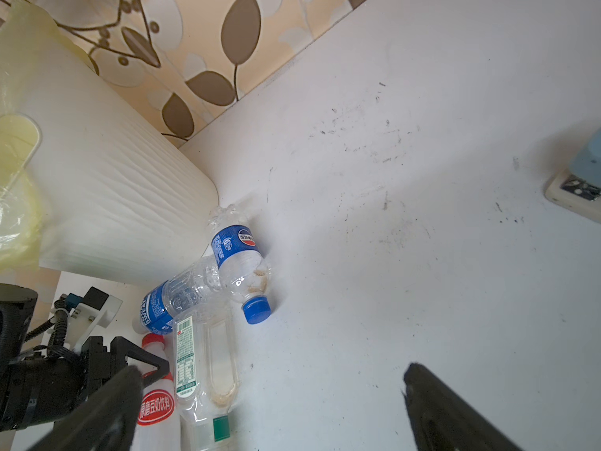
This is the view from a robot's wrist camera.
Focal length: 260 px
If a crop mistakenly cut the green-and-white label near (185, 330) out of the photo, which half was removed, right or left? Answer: Left.
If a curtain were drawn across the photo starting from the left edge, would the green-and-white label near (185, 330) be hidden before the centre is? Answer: Yes.
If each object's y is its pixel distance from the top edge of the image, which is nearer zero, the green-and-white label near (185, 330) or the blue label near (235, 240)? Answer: The blue label.
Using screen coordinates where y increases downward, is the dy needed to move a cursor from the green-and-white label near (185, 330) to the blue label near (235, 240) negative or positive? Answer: Negative.
